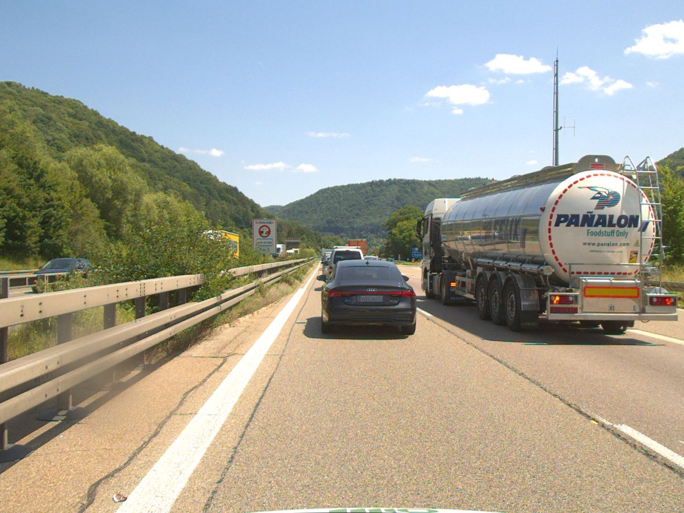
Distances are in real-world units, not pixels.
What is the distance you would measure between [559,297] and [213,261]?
635 cm

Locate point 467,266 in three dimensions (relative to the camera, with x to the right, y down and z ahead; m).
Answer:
(4.07, 0.29, 22.29)

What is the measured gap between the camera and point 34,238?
57941mm

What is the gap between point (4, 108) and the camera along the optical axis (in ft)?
198

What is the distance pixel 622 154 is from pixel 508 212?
3.43 m

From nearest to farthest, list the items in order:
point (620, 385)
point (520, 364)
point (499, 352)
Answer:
point (620, 385) → point (520, 364) → point (499, 352)

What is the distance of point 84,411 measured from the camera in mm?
6554

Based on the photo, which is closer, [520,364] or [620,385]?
[620,385]

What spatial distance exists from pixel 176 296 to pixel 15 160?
54919 millimetres

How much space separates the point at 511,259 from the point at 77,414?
11900mm

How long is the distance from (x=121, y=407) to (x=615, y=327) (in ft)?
35.9

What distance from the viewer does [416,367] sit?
974 centimetres

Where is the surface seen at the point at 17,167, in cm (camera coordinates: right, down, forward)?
(-2664, -697, 5676)

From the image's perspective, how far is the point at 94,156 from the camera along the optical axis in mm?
79189

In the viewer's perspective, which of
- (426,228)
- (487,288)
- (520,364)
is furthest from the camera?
(426,228)

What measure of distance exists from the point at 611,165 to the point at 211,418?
927 centimetres

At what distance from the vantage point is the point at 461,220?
2077 centimetres

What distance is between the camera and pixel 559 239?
12555mm

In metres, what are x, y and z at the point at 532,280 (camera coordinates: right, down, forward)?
(3.87, 0.47, 14.01)

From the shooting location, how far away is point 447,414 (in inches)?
270

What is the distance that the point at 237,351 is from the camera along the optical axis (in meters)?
11.2

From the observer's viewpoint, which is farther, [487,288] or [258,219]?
[258,219]

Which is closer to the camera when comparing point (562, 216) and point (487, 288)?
point (562, 216)
